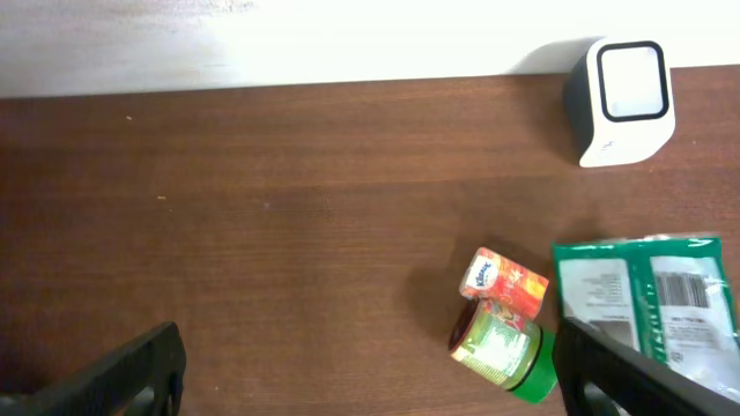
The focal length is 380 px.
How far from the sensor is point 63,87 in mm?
485

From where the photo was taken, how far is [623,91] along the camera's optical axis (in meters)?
0.399

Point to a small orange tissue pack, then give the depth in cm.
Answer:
[505, 283], 34.5 cm

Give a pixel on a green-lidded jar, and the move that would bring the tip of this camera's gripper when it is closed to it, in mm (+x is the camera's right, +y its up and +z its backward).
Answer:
(503, 351), offset (115, -90, -227)

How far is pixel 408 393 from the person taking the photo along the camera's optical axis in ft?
1.208

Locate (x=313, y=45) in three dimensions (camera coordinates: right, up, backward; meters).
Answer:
(-0.067, 0.191, -0.437)

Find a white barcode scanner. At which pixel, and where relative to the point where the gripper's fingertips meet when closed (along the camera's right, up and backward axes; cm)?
[619, 97], offset (26.7, 15.3, -30.4)

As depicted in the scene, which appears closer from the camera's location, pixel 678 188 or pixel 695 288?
pixel 695 288

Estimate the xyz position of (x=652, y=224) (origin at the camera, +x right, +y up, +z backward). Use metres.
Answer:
(0.322, -0.018, -0.425)

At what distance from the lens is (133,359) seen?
0.075m

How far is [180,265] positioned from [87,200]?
150mm

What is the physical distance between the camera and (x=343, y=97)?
489 millimetres

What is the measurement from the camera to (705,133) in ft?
1.527

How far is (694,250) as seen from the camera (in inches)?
14.59

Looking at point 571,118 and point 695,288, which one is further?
point 571,118

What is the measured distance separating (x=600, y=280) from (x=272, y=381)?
341 millimetres

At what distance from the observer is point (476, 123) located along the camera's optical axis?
474mm

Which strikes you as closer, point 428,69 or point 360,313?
point 360,313

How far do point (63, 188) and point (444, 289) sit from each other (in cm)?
46.7

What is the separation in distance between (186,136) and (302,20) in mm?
207
